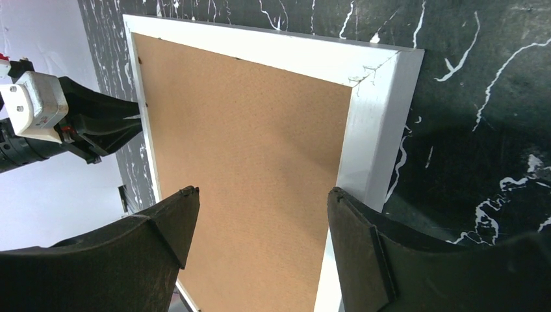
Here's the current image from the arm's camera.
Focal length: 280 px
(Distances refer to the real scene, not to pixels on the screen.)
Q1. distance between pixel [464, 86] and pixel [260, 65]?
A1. ~10.8 cm.

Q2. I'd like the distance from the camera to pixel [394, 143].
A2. ~13.8 cm.

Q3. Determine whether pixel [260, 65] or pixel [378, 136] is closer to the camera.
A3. Pixel [378, 136].

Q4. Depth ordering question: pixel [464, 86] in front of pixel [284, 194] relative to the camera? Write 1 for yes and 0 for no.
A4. 1

